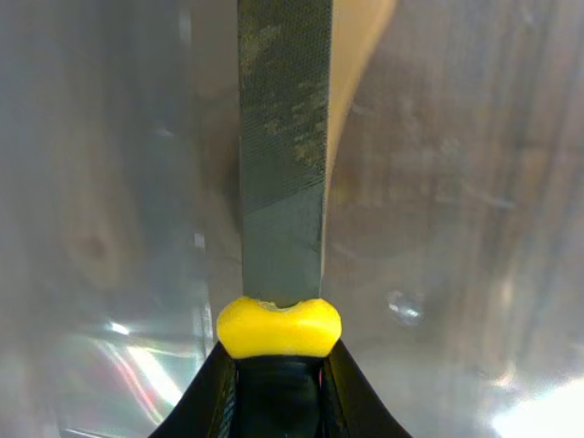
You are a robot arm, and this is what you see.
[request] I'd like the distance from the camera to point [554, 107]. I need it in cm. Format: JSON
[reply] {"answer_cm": 13.2}
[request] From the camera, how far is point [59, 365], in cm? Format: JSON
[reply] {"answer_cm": 18.7}
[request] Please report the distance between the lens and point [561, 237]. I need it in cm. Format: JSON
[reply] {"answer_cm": 14.4}
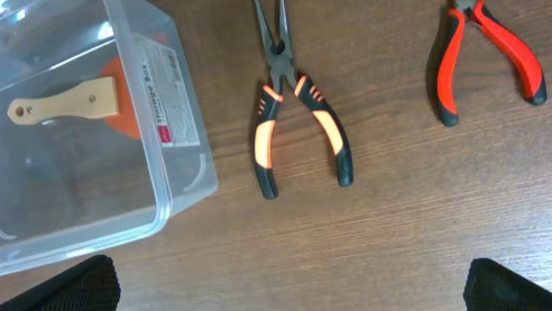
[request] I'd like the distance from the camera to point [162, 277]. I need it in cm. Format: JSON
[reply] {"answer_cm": 35.0}
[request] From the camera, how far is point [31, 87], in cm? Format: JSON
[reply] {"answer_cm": 37.5}
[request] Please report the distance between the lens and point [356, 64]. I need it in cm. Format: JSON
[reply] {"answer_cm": 28.0}
